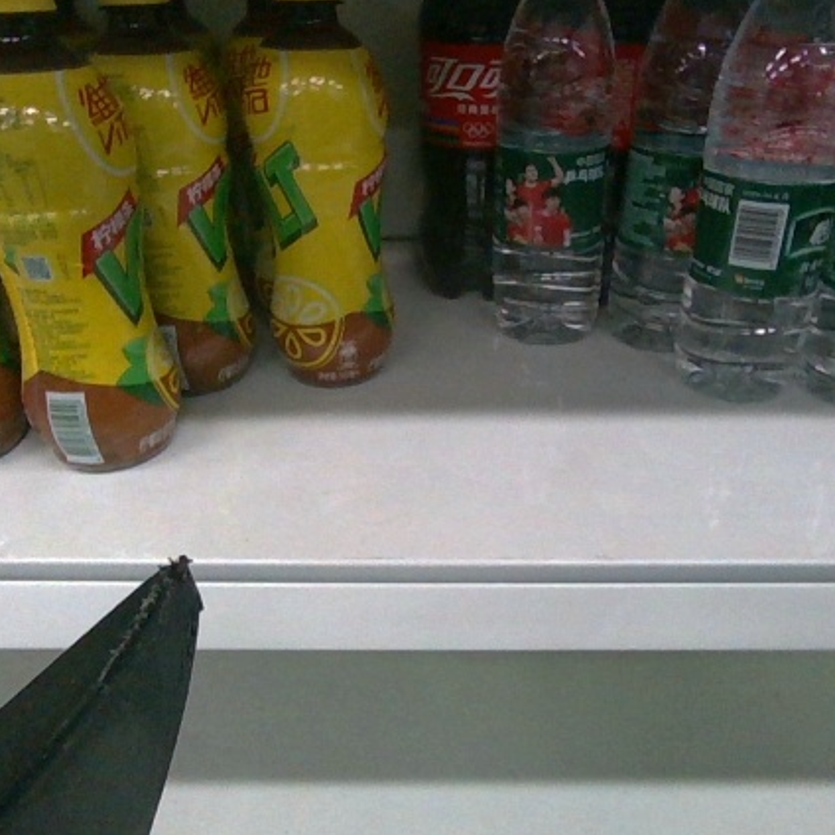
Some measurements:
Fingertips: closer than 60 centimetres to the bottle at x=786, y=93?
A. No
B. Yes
B
